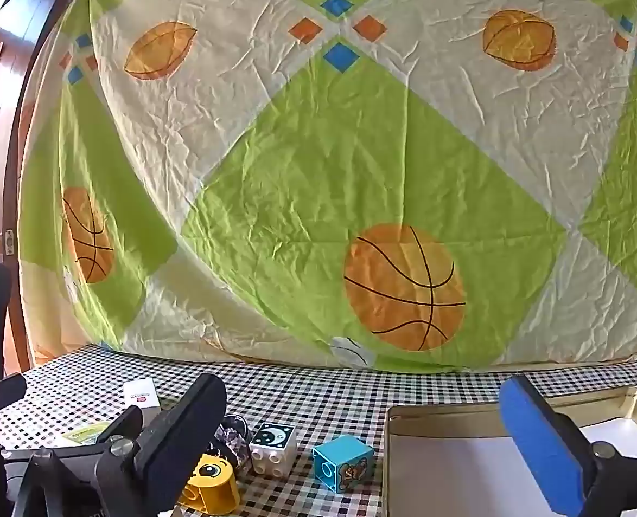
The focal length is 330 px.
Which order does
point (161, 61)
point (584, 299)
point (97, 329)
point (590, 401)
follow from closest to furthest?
1. point (590, 401)
2. point (584, 299)
3. point (161, 61)
4. point (97, 329)

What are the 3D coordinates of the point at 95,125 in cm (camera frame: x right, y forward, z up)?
(-40.7, 46.6, 24.1)

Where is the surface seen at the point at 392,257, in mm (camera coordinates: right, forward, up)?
(89, 401, 1)

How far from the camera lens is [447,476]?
214 millimetres

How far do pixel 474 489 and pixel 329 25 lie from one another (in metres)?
0.564

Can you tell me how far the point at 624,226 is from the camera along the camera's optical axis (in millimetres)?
342

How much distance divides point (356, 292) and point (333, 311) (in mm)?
38

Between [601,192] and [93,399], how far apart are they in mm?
760

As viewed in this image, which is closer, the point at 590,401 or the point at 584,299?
the point at 590,401

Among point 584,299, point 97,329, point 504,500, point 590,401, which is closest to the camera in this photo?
point 504,500

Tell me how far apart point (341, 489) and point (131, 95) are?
59.7cm

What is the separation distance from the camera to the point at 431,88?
0.380 meters

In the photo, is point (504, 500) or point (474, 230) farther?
point (474, 230)

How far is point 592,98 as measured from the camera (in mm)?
339

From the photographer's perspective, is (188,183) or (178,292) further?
(178,292)

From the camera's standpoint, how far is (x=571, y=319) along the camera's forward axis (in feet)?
1.205

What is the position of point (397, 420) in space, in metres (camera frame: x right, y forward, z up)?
(0.067, 0.262, -0.143)

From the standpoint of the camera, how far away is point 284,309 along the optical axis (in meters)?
0.441

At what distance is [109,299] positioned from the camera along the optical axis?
47.0 cm

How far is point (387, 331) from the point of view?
0.408 metres

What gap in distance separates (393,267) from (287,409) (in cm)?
21.4

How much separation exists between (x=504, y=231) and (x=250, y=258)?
332 millimetres

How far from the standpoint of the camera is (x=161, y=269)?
47.1 centimetres
